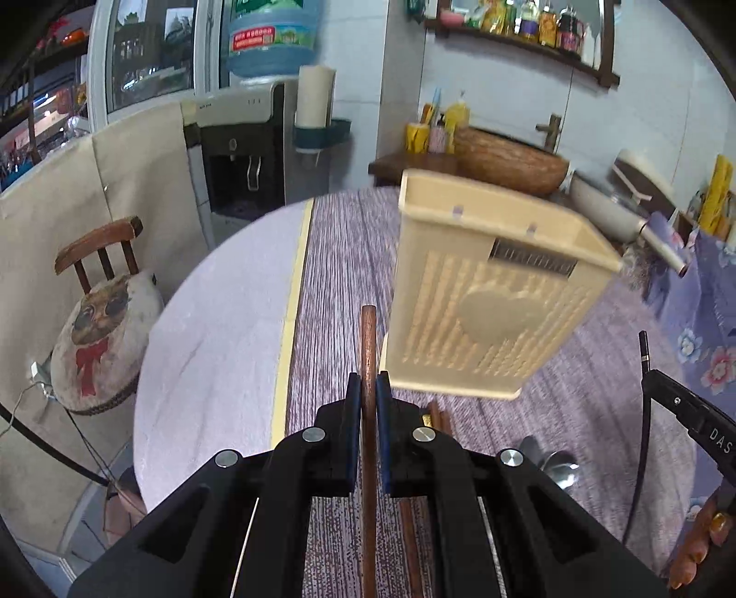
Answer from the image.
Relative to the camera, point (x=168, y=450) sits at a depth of 161 millimeters.
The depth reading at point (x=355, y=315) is 283 millimeters.
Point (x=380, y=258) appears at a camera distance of 359 millimeters.
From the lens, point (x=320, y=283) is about 317 millimeters away.
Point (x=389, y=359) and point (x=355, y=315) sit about 84 millimeters from each other.
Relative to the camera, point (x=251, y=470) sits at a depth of 66 millimeters.
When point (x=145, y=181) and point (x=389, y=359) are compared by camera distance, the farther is point (x=145, y=181).
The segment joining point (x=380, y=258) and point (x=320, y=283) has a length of 89 millimeters.
